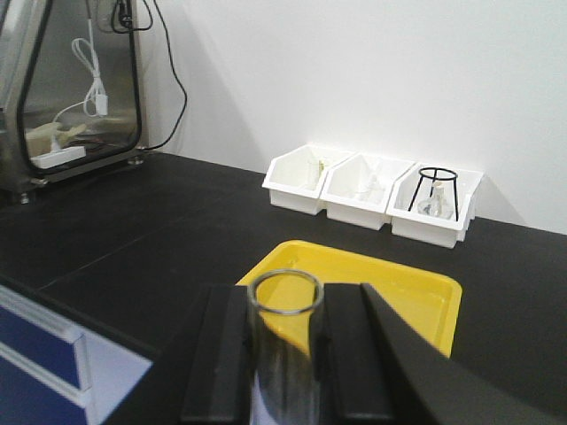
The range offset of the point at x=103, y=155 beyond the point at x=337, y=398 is 122.3 centimeters.
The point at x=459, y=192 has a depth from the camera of 102.9 centimeters.
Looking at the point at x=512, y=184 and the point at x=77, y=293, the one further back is the point at x=512, y=184.
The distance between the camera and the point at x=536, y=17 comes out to 90.4 centimeters.
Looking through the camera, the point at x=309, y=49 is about 116.9 centimeters away.
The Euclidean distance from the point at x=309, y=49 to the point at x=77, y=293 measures 81.8 centimeters.
